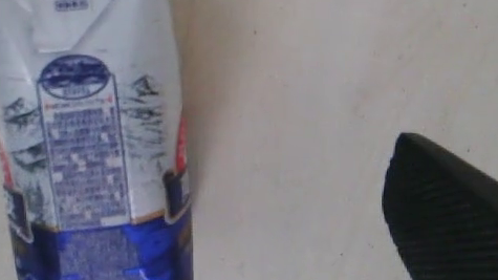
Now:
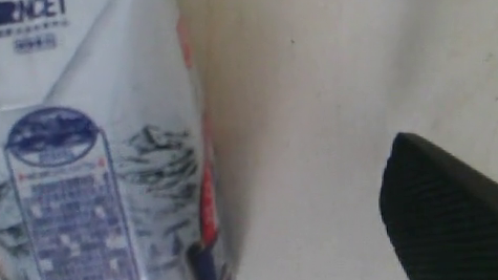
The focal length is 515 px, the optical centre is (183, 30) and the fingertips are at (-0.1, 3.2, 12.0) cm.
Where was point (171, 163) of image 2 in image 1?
[160, 106]
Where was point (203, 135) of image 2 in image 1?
[181, 93]
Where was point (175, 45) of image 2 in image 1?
[169, 20]
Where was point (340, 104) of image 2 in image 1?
[286, 84]
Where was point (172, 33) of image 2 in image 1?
[168, 9]
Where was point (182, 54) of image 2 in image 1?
[173, 27]
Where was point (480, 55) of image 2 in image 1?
[394, 54]
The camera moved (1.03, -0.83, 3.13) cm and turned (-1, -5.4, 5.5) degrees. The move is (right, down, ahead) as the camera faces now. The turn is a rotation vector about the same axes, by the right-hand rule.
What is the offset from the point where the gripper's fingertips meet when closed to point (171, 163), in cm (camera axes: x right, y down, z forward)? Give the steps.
Match in image 1: (160, 106)
Lens distortion: small
Corrected for the turn = (160, 106) rotated by (1, 5.4, -5.5) degrees = (215, 96)
Disparity in y = 96 - 163 = -67 px
Pixels from centre = 96 - 30 = 66 px
Depth = (focal length * move down - pixels from centre * move ahead) / disparity = (515 * (-0.83) - 66 * 3.13) / (-67) = (-427.45 - 206.58) / (-67) = -634.03 / (-67) = 9.5 cm
Right of the camera = (x - centre x) * depth / focal length = (171 - 183) * 9.5 / 515 = -0.2 cm
Down from the camera = (y - centre y) * depth / focal length = (163 - 30) * 9.5 / 515 = 2.5 cm
Offset = (right, down, depth) - fingertips = (-0.2, 2.5, 9.5) - (-0.1, 3.2, 12.0) = (-0.1, -0.7, -2.5) cm
Would closing now pinch that exact spot? maybe
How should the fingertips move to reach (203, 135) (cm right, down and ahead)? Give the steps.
Match in image 1: (181, 93)
Lens distortion: small
Corrected for the turn = (181, 93) rotated by (1, 5.4, -5.5) degrees = (235, 82)
Disparity in y = 82 - 135 = -53 px
Pixels from centre = 82 - 30 = 52 px
Depth = (focal length * move down - pixels from centre * move ahead) / disparity = (515 * (-0.83) - 52 * 3.13) / (-53) = (-427.45 - 162.76) / (-53) = -590.21 / (-53) = 11.1 cm
Right of the camera = (x - centre x) * depth / focal length = (203 - 183) * 11.1 / 515 = 0.4 cm
Down from the camera = (y - centre y) * depth / focal length = (135 - 30) * 11.1 / 515 = 2.3 cm
Offset = (right, down, depth) - fingertips = (0.4, 2.3, 11.1) - (-0.1, 3.2, 12.0) = (0.5, -0.9, -0.9) cm
Would closing now pinch that exact spot? maybe
